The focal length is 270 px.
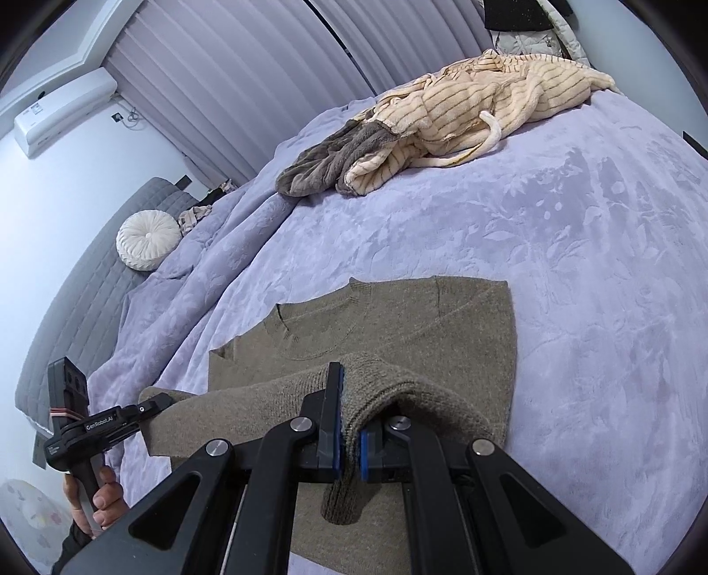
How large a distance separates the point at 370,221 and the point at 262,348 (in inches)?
9.69

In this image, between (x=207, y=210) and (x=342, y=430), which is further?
(x=207, y=210)

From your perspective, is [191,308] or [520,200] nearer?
[520,200]

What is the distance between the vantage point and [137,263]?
1.022 metres

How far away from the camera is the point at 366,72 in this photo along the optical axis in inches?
44.45

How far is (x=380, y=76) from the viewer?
1.140 m

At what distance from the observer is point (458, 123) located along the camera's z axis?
362 millimetres

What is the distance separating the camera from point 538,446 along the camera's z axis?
0.457 ft

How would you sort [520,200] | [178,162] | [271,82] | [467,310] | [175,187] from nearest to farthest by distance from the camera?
[467,310]
[520,200]
[271,82]
[175,187]
[178,162]

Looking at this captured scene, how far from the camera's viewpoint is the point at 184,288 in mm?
598

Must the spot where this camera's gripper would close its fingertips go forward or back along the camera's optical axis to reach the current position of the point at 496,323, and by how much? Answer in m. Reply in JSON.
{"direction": "forward", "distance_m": 0.074}

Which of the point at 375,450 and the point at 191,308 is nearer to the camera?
the point at 375,450

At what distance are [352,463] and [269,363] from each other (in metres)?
0.300

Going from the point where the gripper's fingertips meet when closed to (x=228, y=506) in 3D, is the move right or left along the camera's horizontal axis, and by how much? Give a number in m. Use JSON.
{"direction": "left", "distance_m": 0.033}

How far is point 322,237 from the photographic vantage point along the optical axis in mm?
469

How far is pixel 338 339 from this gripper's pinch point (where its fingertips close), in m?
0.181

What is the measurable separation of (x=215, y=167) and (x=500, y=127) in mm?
2118

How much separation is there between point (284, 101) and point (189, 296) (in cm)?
142.8

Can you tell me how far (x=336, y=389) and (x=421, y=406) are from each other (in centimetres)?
3.4

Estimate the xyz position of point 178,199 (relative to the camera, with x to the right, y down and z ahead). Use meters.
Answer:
(-1.072, -0.661, 1.407)

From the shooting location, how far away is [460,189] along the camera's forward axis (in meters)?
0.313

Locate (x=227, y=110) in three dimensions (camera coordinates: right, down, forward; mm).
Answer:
(-802, -1285, 1356)

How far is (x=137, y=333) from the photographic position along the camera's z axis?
840 mm

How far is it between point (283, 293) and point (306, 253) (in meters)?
0.086

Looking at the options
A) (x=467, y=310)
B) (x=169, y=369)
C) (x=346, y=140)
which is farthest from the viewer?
(x=346, y=140)

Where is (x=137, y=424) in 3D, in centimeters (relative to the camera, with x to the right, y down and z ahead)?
(-25.1, 14.6, 23.0)

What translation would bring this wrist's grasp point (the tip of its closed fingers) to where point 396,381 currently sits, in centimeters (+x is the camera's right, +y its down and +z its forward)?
(1.7, -0.8, -3.3)
